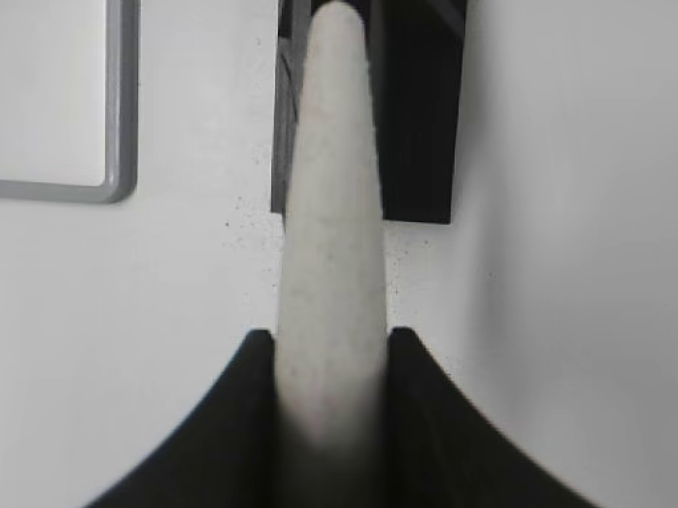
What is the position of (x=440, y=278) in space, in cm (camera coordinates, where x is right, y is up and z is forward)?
(4.5, -1.1, 28.7)

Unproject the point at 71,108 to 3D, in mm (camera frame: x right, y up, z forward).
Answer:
(-118, 64, 289)

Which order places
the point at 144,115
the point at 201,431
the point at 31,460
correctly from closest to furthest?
the point at 201,431 < the point at 144,115 < the point at 31,460

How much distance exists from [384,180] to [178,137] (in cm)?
9.5

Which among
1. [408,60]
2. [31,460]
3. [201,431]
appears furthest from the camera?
[31,460]

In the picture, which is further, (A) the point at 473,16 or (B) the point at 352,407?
(A) the point at 473,16

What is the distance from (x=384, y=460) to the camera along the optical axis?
98mm

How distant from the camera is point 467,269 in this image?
285 mm

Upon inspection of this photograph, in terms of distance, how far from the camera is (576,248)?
0.914ft

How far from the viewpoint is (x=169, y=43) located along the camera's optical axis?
0.287 meters

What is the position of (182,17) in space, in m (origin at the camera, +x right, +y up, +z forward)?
(-0.068, 0.103, 0.285)

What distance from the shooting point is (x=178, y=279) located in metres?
0.301

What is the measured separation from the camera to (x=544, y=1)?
0.267 m

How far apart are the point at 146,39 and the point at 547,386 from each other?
23.3 cm

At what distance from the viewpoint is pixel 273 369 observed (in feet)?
0.337

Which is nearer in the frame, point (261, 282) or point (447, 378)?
point (447, 378)

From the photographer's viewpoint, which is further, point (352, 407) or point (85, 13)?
point (85, 13)

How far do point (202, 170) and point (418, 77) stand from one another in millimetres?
103

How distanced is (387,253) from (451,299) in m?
0.035

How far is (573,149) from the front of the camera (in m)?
0.273

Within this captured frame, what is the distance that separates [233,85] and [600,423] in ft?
0.716

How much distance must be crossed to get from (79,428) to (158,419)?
0.040 m

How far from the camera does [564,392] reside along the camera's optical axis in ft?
0.944
